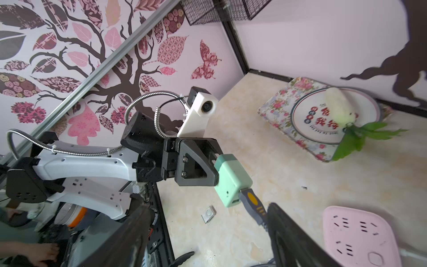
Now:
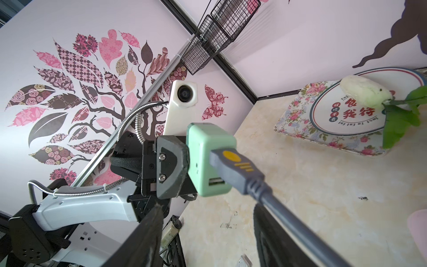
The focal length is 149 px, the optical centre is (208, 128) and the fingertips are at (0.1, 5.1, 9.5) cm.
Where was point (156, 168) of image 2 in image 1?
[176, 163]
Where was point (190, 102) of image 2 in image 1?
[210, 113]
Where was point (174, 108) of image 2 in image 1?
[195, 115]
